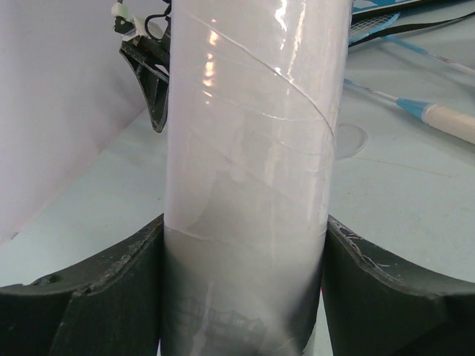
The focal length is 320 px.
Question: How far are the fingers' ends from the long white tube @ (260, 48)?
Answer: Approx. 8.3 centimeters

